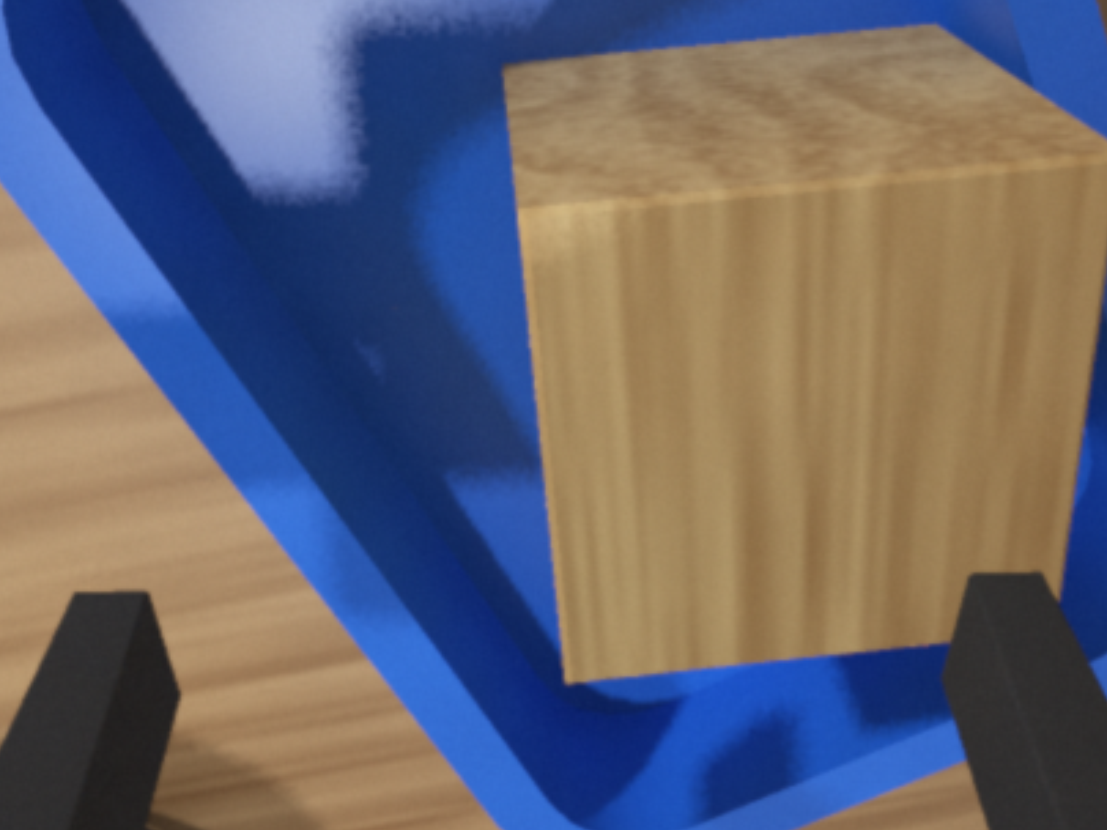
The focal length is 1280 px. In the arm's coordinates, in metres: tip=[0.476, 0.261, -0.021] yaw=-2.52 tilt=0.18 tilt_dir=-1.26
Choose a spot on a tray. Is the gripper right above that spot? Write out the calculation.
Tray: at (382, 316)
Going straight down, the gripper lands at: (554, 561)
Error right in the image: about -0.018 m
Error up in the image: about 0.003 m
Image right, in the arm's axes = (cos(yaw), sin(yaw)) = (cos(-2.52), sin(-2.52)) = (-0.813, -0.582)
Image up, in the arm's axes = (-sin(yaw), cos(yaw)) = (0.582, -0.813)
Move = error right * image right + error up * image up = -0.018 * (-0.813, -0.582) + 0.003 * (0.582, -0.813) = (0.016, 0.008) m
Target = tip + move = (0.476, 0.261) + (0.016, 0.008) = (0.492, 0.269) m
Distance to move = sqrt(0.016^2 + 0.008^2) = 0.018 m
Lined up (within 0.02 m)? 0.018 < 0.02, so yes
